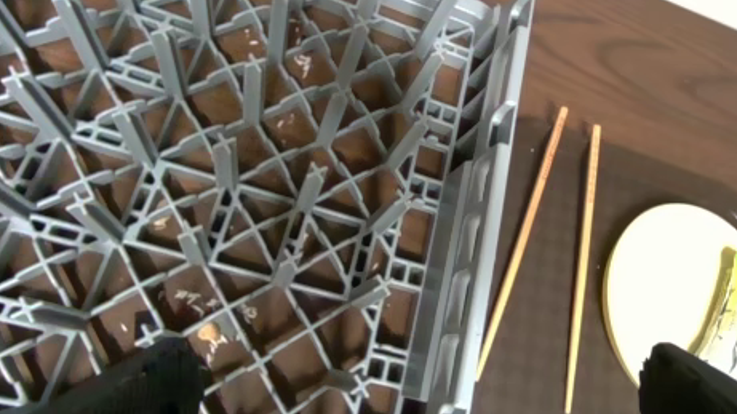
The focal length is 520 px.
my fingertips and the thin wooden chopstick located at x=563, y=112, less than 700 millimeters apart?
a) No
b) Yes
b
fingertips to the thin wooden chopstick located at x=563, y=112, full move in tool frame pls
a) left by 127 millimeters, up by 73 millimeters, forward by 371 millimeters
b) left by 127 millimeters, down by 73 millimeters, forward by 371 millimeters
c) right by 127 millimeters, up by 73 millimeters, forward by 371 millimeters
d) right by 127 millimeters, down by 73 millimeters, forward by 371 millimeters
d
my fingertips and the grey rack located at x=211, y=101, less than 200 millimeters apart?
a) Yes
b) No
b
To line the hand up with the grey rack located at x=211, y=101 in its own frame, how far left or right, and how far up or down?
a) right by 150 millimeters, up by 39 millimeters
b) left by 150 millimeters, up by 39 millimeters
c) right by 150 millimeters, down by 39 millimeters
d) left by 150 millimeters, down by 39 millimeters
d
